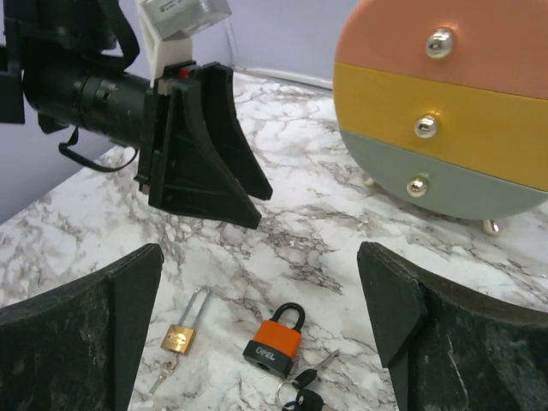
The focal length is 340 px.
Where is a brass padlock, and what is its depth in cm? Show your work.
Pixel: (177, 340)
Opposite edges: (173, 351), (205, 286)
Span in the image = √((205 − 173)² + (351 − 286)²) = 72 px
Actual span ≈ 8.0 cm
Depth = focal length × actual span ÷ span in the image = 340 × 8.0 ÷ 72 = 37.8 cm
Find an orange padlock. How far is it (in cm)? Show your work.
Pixel: (272, 348)
Opposite edges: (260, 327), (299, 346)
Span in the image = √((299 − 260)² + (346 − 327)²) = 43 px
Actual span ≈ 4.1 cm
Depth = focal length × actual span ÷ span in the image = 340 × 4.1 ÷ 43 = 32.4 cm
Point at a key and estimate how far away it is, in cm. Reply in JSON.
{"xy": [303, 380], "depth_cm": 29.6}
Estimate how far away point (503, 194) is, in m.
0.306
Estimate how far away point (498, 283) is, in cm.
33.2
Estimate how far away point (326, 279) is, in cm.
37.6
